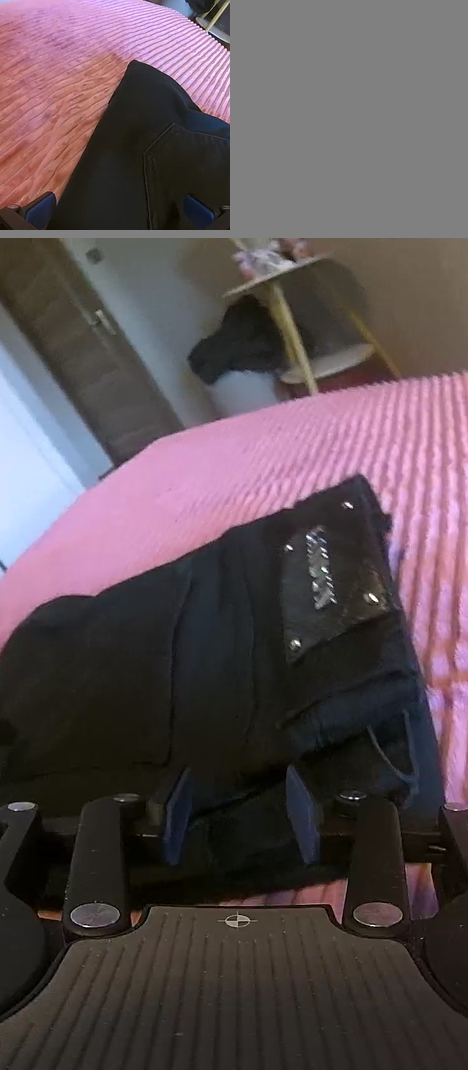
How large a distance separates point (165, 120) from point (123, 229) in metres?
0.128

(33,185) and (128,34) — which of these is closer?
(33,185)

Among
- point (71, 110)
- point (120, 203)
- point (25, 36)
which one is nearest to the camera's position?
point (120, 203)

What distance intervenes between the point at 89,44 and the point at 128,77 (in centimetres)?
13.8

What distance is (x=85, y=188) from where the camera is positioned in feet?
0.537

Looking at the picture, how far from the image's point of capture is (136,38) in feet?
1.382

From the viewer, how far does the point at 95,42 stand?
370 mm

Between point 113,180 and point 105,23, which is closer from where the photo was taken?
point 113,180

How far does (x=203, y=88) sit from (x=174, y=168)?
0.753ft

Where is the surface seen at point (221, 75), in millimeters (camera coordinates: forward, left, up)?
(440, -246, 101)

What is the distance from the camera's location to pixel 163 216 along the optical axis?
0.524 ft

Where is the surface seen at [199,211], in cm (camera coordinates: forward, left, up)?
(10.7, -5.1, -5.6)

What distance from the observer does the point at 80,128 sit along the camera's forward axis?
0.774ft

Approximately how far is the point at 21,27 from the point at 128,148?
31.3 centimetres

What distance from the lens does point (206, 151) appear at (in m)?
0.212

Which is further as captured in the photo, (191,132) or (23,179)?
(191,132)

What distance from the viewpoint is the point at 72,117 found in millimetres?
244

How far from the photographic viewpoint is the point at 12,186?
0.562 ft

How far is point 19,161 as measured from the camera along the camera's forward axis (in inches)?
7.48

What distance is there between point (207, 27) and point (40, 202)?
1.791m

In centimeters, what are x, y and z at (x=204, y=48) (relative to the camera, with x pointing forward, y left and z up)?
(51.6, -23.9, 19.0)

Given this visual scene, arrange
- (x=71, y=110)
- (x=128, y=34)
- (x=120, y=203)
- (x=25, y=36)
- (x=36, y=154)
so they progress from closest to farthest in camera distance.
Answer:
(x=120, y=203) < (x=36, y=154) < (x=71, y=110) < (x=25, y=36) < (x=128, y=34)

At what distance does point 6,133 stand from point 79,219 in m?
0.127
